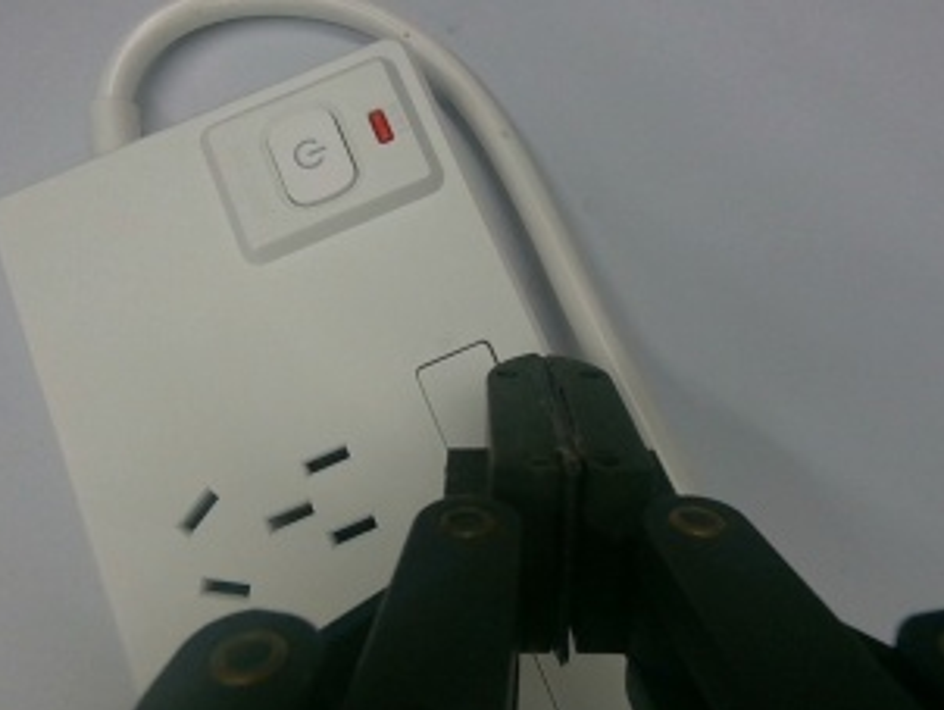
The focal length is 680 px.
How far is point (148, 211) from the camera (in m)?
0.12
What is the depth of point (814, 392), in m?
0.14
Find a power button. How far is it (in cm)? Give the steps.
Pixel: (307, 148)
Edges: (280, 169), (344, 144)
Span in the image = √((344 − 280)² + (169 − 144)²) = 69 px
True span ≈ 1.2 cm
Distance from the camera = focal length × true span / span in the image = 680 × 1.2 / 69 = 11.8 cm
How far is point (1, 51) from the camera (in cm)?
16.3
